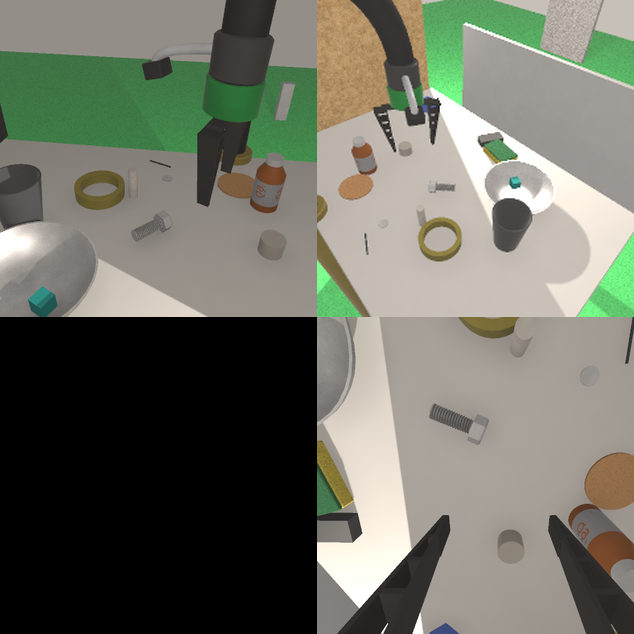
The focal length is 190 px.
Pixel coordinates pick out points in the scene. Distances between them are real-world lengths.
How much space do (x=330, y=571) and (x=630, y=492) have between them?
0.499 metres

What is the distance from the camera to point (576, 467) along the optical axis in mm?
252

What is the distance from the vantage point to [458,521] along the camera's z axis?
305mm

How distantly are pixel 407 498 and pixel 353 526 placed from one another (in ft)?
0.293

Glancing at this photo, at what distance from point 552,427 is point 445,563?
0.905 feet

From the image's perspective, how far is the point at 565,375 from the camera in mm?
214

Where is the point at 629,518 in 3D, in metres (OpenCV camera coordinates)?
(0.239, 0.065, 0.270)

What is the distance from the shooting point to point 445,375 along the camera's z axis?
0.763 ft

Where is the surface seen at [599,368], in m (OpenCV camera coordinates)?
(0.152, -0.130, 0.206)

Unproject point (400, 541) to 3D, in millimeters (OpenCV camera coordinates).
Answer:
(-117, 104, 330)

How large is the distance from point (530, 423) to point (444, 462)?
0.429 feet

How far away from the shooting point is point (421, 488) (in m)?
0.292

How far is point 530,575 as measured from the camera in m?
0.327

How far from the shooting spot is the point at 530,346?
208mm

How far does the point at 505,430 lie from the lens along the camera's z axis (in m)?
0.246

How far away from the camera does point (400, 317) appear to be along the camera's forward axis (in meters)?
0.217
